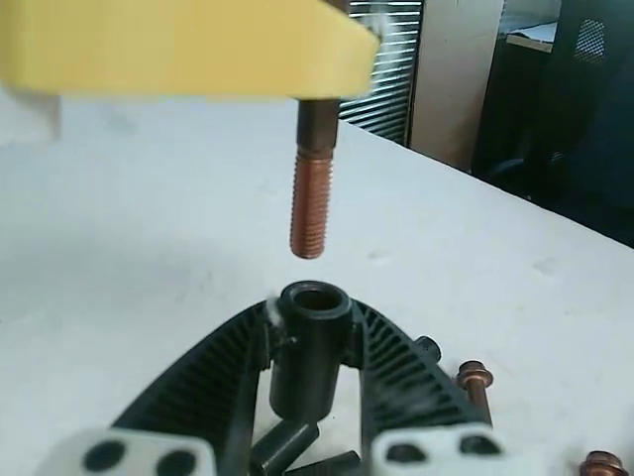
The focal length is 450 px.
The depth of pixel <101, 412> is 27.8 centimetres.
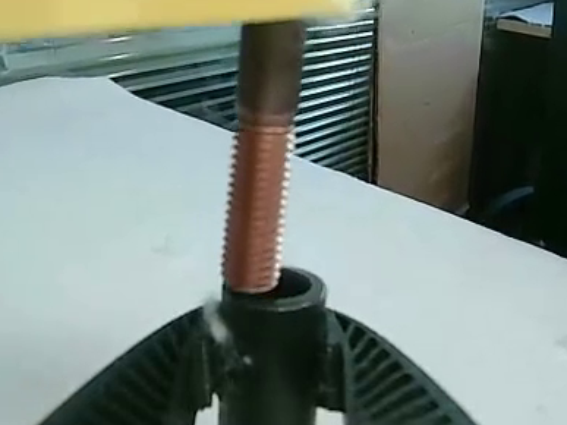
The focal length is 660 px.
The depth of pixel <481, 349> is 36.9 centimetres.
